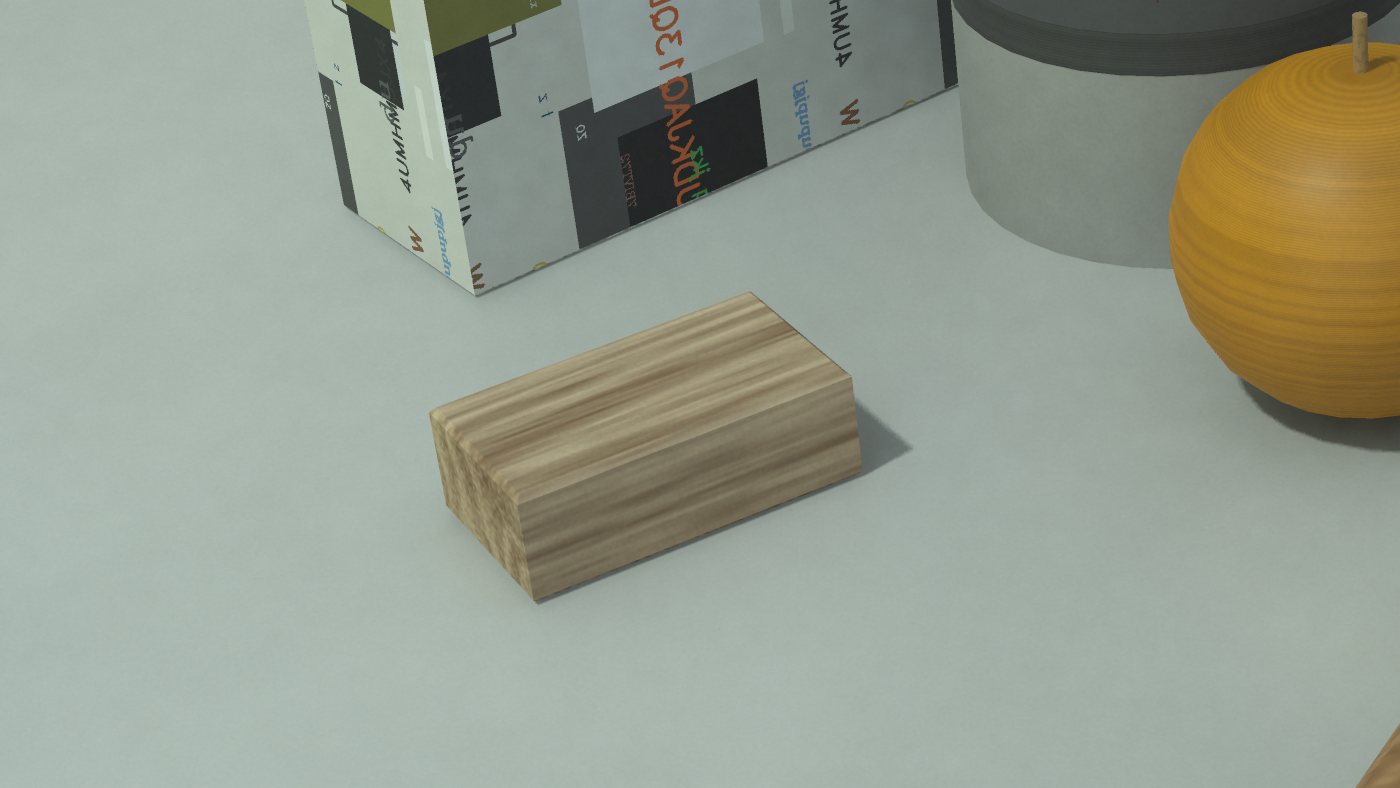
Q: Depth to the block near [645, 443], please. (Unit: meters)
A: 0.594 metres.
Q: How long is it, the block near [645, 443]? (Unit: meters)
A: 0.071 metres.
